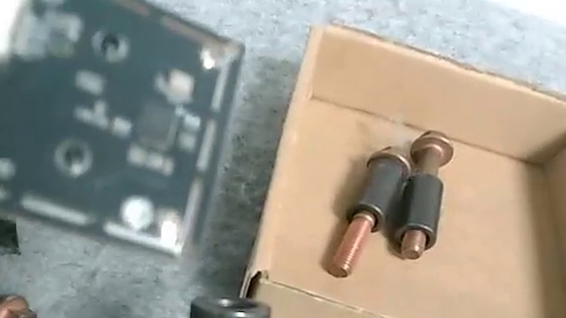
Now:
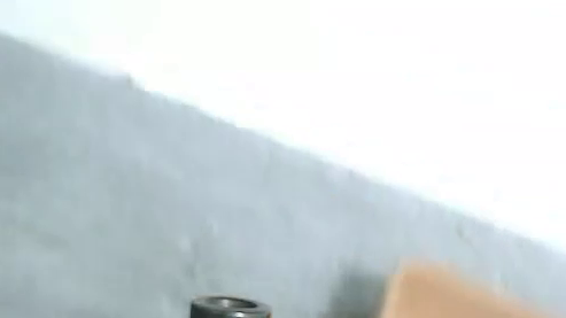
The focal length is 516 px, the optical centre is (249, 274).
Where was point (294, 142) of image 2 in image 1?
out of view
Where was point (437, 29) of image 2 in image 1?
out of view
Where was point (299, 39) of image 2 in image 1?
out of view
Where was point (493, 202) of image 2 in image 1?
out of view
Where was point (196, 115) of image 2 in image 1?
out of view
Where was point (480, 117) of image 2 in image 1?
out of view
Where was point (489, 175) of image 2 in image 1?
out of view
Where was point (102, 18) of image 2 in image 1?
out of view
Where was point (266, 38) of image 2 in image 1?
out of view
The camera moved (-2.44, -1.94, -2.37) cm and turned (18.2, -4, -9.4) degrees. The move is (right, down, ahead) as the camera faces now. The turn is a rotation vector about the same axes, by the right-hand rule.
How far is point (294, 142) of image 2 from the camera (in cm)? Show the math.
In image 1: out of view, so can't triangulate
Depth by eye ≈ 44.8 cm
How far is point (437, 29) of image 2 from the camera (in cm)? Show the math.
In image 1: out of view, so can't triangulate
Depth by eye ≈ 36.9 cm
